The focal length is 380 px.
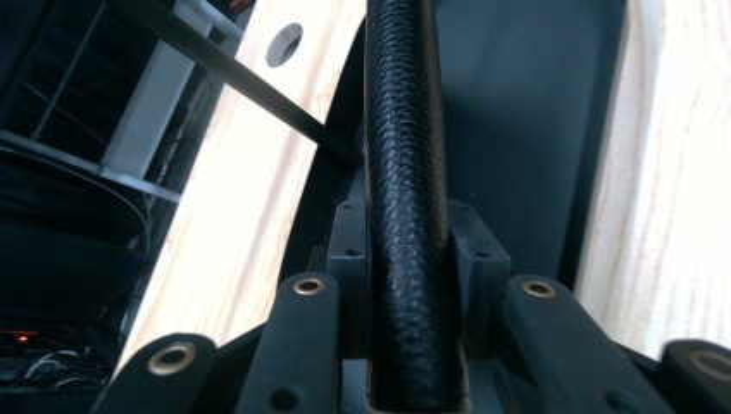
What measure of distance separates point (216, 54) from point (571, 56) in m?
0.175

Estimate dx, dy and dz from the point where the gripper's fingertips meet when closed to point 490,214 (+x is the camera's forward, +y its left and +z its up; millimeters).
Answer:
(79, -55, 4)

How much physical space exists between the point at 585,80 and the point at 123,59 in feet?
5.464

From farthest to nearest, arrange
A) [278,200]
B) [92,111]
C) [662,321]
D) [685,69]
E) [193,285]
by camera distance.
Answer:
[92,111], [193,285], [278,200], [685,69], [662,321]

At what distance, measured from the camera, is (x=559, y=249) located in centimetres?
16.9

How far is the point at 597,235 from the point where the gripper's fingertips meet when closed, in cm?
10.5

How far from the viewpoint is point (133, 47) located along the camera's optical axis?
1.413m

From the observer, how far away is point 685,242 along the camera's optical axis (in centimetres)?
14.6

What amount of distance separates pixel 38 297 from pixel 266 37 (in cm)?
145.3

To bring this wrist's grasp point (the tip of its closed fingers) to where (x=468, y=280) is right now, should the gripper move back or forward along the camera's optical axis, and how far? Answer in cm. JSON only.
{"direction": "back", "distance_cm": 3.3}

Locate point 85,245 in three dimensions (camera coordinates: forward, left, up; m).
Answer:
(1.194, 0.903, -0.124)

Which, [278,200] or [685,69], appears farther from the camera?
[278,200]

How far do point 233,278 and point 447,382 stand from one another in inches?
9.84

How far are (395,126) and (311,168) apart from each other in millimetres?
138

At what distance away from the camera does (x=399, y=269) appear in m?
0.085

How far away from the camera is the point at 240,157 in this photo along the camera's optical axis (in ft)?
1.124

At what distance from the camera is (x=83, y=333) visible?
1.439 m

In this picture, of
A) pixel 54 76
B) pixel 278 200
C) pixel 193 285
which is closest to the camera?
pixel 278 200

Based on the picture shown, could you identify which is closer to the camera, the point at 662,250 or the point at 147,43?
the point at 662,250

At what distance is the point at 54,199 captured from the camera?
134.3 cm

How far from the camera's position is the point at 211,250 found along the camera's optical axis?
0.323m

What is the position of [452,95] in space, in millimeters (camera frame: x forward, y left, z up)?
(230, -53, 69)

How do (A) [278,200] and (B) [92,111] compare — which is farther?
(B) [92,111]

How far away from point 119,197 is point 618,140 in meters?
1.697

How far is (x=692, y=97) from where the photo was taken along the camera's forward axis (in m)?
0.159

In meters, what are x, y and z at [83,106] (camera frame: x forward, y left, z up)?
(1.353, 1.030, 0.369)

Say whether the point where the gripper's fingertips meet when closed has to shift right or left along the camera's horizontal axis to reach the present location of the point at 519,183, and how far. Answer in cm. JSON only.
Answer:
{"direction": "right", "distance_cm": 6.8}
